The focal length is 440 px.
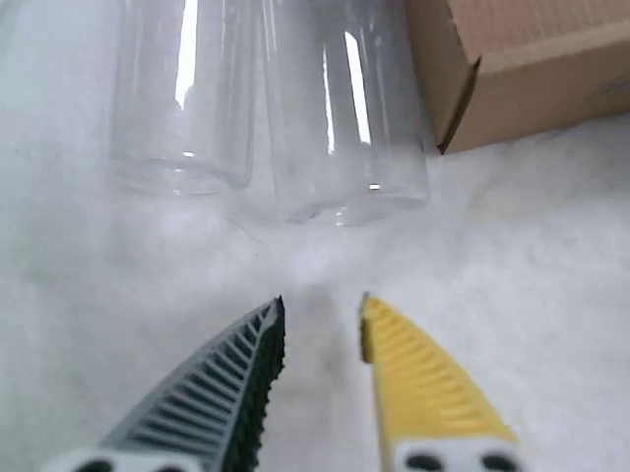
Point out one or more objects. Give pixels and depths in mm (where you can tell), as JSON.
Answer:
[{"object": "box", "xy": [523, 69]}, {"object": "tabletop", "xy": [551, 257], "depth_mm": 167}, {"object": "bottle", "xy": [344, 109]}]

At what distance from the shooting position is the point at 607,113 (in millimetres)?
173

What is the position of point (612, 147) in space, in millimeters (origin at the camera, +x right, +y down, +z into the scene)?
(113, -35, 169)

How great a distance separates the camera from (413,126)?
172 mm

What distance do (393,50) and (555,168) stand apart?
0.077 metres

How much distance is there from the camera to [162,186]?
0.619 feet

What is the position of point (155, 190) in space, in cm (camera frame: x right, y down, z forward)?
(-6.9, -2.2, 19.1)

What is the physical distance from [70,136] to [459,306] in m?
0.183

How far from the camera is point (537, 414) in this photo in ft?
0.527

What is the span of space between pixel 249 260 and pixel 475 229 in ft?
0.301

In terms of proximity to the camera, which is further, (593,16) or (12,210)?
(12,210)

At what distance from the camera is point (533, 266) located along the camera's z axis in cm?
16.8

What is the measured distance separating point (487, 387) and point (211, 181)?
134 mm

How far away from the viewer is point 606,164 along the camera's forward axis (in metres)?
0.168

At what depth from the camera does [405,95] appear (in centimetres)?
17.2

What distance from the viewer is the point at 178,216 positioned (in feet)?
0.614
